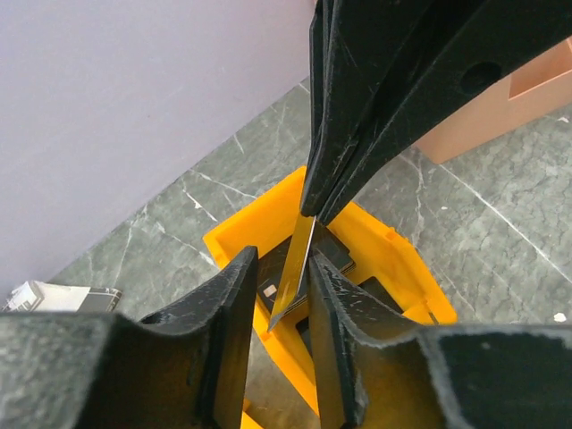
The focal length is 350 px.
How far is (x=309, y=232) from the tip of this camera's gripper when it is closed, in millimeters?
18

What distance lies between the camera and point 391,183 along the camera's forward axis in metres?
0.388

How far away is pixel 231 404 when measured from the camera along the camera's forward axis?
0.084 metres

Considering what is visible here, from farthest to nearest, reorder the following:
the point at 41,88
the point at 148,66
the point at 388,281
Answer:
the point at 148,66 → the point at 41,88 → the point at 388,281

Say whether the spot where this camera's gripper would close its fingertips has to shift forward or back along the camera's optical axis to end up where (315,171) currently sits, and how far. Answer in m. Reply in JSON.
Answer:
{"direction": "back", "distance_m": 0.029}

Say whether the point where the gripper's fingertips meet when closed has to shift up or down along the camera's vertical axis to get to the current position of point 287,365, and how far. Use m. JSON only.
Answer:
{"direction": "down", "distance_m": 0.077}

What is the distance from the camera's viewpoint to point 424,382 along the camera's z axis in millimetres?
32

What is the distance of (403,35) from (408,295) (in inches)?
9.56

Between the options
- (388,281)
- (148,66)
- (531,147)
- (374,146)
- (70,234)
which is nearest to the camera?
(374,146)

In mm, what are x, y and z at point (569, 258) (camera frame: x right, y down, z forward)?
(225, 33, 273)

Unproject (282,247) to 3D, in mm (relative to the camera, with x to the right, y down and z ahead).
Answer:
(-2, 31, 353)

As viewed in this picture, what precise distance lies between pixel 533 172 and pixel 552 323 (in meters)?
0.153

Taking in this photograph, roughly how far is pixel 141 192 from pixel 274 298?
12.50 inches

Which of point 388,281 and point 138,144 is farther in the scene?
point 138,144

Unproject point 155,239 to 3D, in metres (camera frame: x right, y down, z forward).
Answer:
(-0.175, 0.031, 0.470)

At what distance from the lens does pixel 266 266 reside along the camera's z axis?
33.9cm

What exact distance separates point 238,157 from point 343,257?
276 mm

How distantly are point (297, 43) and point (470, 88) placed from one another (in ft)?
1.827

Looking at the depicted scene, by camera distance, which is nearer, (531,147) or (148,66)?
(531,147)

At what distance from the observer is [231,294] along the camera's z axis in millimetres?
95

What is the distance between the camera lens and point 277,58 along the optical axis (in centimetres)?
56.8

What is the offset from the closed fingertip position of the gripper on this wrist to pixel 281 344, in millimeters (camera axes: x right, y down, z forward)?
(-4, 66, 83)

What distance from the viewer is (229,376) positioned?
3.16 inches

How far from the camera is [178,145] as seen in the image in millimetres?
529

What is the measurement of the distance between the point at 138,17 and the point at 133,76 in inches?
2.75

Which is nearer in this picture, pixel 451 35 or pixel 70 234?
pixel 451 35

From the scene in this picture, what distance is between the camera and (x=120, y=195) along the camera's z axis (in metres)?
0.508
